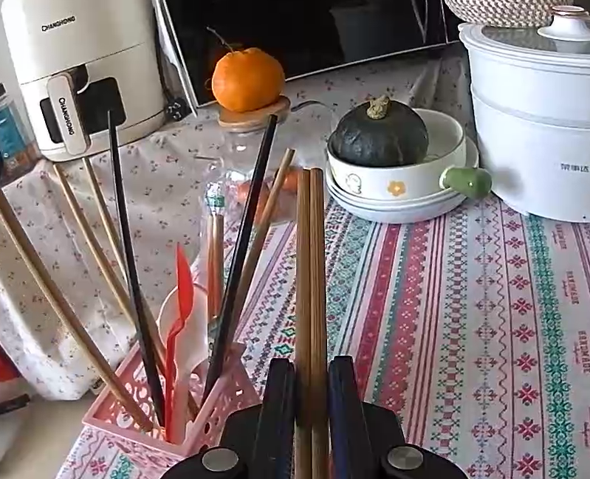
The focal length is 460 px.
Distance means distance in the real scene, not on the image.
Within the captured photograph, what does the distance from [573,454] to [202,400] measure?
0.765 ft

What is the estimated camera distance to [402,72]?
650 mm

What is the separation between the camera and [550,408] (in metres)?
0.261

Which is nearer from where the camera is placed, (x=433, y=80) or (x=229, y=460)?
(x=229, y=460)

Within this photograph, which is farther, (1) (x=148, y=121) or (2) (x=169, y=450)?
(1) (x=148, y=121)

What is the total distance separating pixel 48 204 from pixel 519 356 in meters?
0.667

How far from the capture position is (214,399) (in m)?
0.222

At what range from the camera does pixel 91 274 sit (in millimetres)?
706

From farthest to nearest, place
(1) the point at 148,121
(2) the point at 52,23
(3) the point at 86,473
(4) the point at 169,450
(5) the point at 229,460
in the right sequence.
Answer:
(1) the point at 148,121 > (2) the point at 52,23 > (3) the point at 86,473 > (4) the point at 169,450 > (5) the point at 229,460

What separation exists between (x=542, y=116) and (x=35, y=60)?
0.648 m

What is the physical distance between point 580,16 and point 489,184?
20.0cm

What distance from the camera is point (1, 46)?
72.8 cm

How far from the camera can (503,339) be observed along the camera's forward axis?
322 millimetres

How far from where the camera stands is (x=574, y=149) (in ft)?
1.125

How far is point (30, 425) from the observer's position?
29.45 inches

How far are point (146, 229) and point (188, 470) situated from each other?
66.7cm

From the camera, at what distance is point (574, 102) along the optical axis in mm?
318

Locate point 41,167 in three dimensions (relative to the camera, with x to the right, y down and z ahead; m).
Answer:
(-0.398, -0.115, 0.631)

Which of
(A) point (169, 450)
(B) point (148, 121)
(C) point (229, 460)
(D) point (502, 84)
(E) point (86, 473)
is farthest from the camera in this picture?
(B) point (148, 121)

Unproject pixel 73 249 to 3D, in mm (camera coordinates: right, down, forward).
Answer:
(-362, 13, 682)

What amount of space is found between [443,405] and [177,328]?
0.190 metres

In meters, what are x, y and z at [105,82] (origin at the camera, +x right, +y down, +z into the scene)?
(-0.273, -0.227, 0.587)

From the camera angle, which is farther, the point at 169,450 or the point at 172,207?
the point at 172,207
